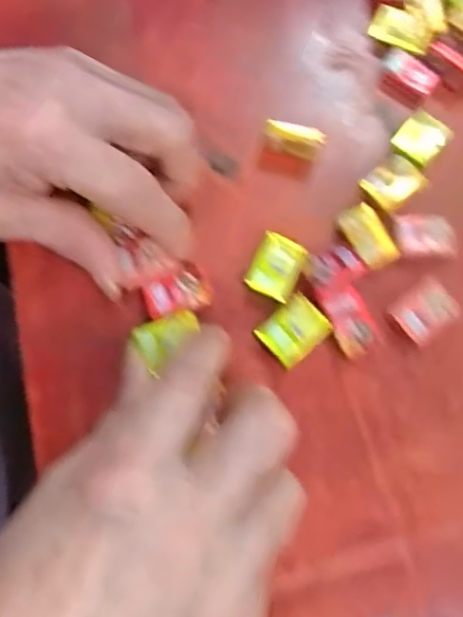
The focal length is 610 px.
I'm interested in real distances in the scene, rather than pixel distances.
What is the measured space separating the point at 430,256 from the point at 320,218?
4.9 centimetres

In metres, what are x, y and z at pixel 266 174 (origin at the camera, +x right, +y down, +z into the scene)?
(0.016, -0.063, 0.276)

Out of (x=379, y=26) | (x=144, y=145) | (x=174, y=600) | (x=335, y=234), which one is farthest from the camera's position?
(x=379, y=26)

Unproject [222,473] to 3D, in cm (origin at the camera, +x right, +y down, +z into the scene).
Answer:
(-0.2, 4.9, 19.7)

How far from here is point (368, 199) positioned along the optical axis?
26.6 cm

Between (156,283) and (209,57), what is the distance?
5.09 inches

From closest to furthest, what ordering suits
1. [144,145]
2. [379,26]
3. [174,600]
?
[174,600] < [144,145] < [379,26]

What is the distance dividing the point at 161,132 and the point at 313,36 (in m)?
0.12

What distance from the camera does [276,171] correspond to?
0.28 m

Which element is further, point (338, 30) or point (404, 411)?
point (338, 30)

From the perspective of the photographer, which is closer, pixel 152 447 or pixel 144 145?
pixel 152 447

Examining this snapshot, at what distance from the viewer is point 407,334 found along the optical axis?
9.89 inches

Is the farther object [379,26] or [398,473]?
[379,26]

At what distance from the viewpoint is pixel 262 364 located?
9.87 inches

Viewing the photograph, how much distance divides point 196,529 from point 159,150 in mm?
133

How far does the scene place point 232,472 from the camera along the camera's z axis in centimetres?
19.9

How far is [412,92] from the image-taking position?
282 mm

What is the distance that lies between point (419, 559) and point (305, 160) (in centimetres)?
16.7

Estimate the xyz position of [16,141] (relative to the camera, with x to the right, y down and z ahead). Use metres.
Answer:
(-0.072, -0.057, 0.204)

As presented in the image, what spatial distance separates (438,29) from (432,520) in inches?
8.55

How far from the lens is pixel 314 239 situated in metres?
0.26

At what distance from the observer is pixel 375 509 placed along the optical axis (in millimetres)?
246

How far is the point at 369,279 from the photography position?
9.98 inches
